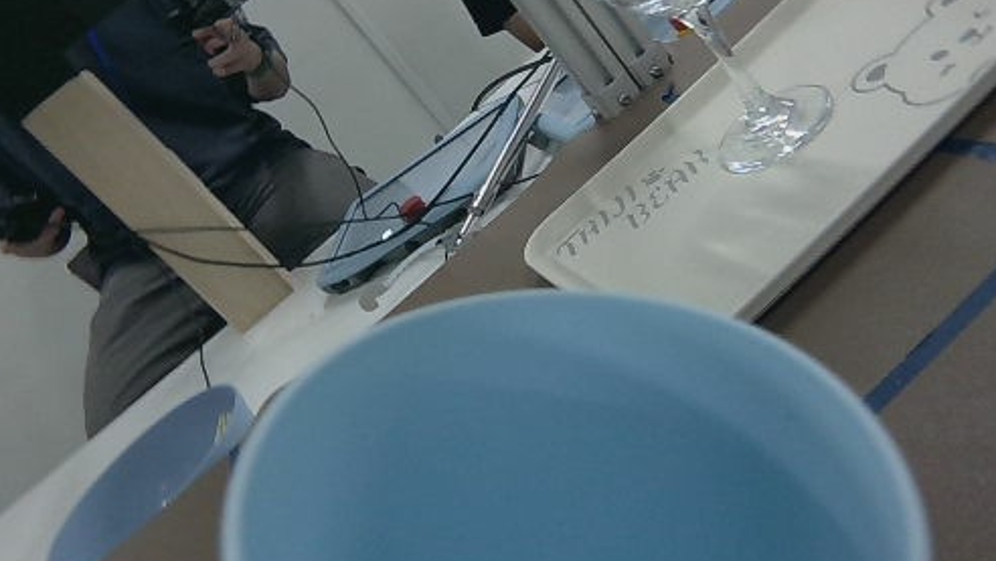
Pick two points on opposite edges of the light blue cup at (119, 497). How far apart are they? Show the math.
Real size ≈ 19.8 cm
Edges: (46, 559), (241, 397)
Apparent size = √((241 - 46)² + (559 - 397)²) = 254 px
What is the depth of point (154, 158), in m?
1.205
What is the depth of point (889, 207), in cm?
41.8
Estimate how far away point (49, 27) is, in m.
1.139
